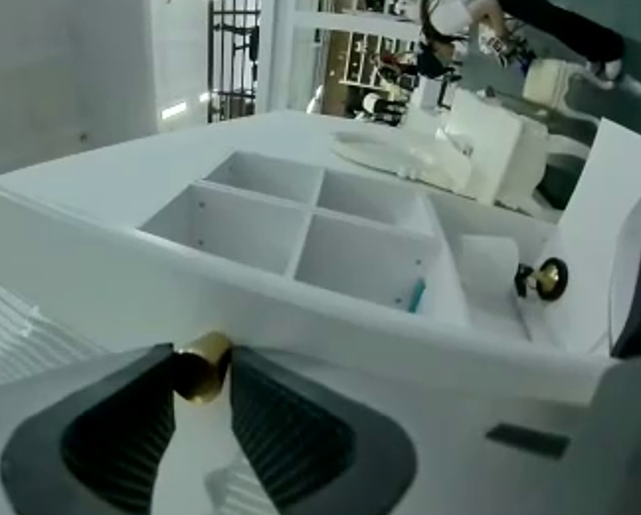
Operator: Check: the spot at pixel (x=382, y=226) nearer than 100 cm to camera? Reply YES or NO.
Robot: YES
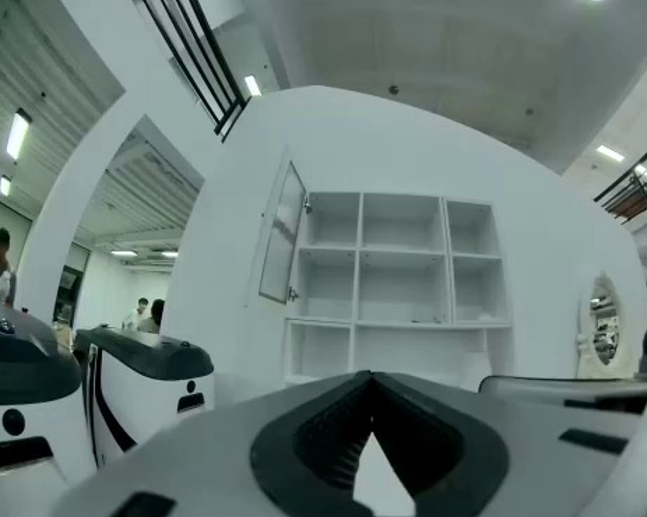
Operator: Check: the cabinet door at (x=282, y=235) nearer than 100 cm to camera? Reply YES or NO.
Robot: YES
